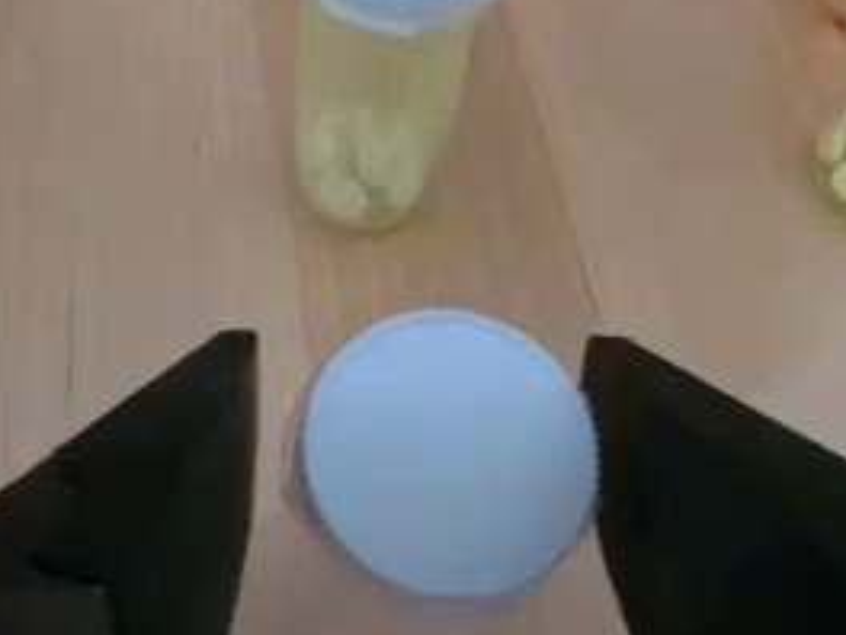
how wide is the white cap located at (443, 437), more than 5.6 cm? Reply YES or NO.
NO
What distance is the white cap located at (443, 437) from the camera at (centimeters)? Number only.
9.3
